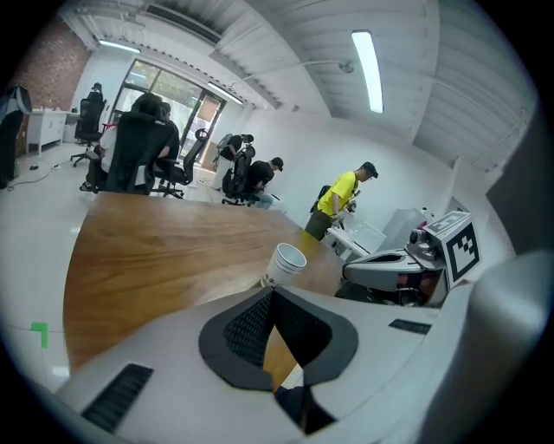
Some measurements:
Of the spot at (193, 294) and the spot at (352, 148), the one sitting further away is the spot at (352, 148).
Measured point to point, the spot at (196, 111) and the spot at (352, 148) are 15.0 feet apart.
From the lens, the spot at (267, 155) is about 10.8 feet away.
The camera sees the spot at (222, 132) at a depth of 13.0 feet.
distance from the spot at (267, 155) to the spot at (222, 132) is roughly 7.3 feet
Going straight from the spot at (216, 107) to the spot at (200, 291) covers 17.7 feet.
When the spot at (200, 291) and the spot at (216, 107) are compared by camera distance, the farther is the spot at (216, 107).
